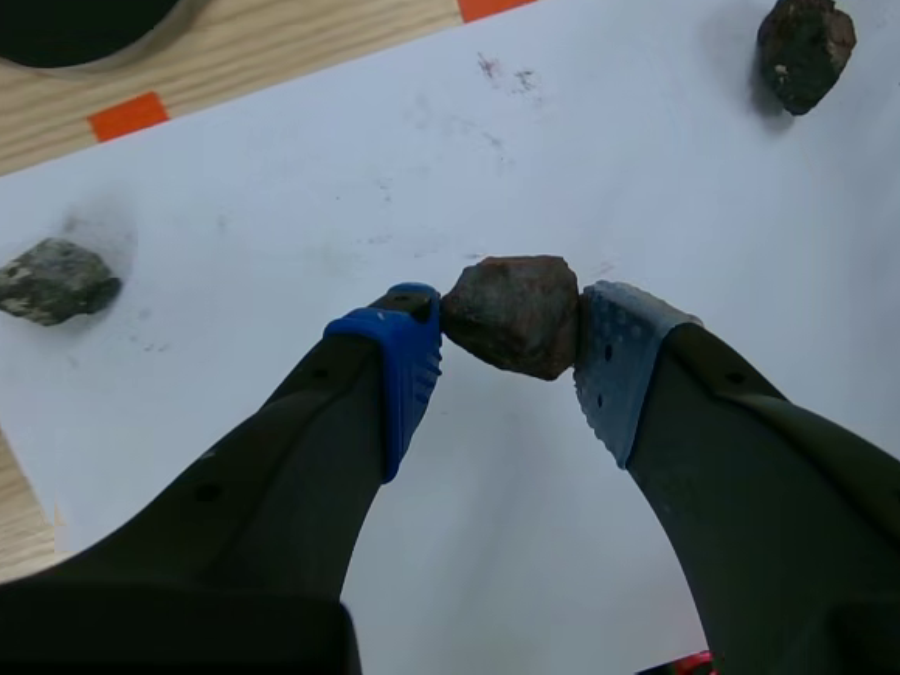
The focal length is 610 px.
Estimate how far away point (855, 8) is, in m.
0.164
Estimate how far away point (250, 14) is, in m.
0.156
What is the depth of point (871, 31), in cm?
16.5
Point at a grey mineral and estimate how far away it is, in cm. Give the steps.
Pixel: (59, 280)
Opposite edges: (10, 314), (99, 258)
Size in pixels = √((99 − 10)² + (314 − 258)²) = 105 px
Actual size ≈ 2.5 cm
Distance = focal length × actual size / size in pixels = 610 × 2.5 / 105 = 14.5 cm
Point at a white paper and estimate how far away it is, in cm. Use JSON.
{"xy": [587, 124], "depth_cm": 16.6}
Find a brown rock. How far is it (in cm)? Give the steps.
Pixel: (511, 306)
Opposite edges: (441, 318), (578, 318)
Size in pixels = 578 − 441 = 137 px
Actual size ≈ 3.0 cm
Distance = focal length × actual size / size in pixels = 610 × 3.0 / 137 = 13.4 cm
